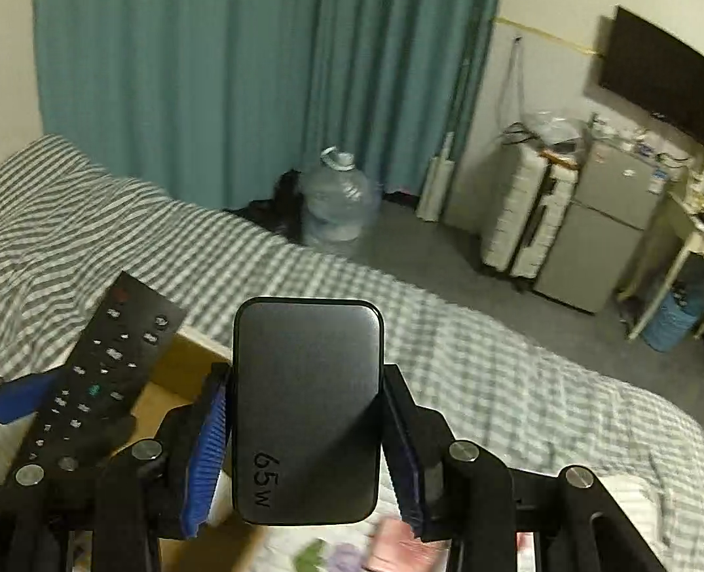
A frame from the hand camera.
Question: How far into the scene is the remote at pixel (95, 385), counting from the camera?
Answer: about 16.5 cm

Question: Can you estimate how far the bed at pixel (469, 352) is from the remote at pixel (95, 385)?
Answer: about 43.9 cm

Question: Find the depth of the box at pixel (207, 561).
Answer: about 28.7 cm

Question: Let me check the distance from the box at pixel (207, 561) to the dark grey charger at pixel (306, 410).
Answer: about 31.2 cm

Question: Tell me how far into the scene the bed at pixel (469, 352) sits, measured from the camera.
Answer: about 50.4 cm

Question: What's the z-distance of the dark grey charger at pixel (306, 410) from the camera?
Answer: about 9.7 cm

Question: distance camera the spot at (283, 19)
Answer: about 153.5 cm

